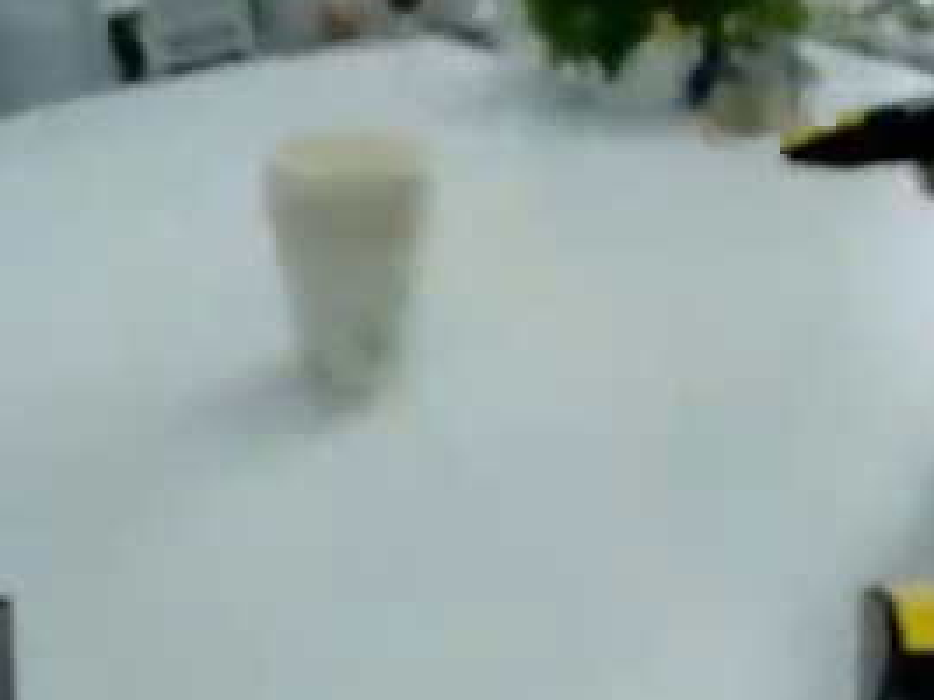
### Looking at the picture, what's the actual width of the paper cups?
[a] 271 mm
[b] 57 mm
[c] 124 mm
b

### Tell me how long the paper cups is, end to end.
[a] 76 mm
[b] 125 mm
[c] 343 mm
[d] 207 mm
b

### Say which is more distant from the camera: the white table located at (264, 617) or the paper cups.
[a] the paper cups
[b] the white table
a

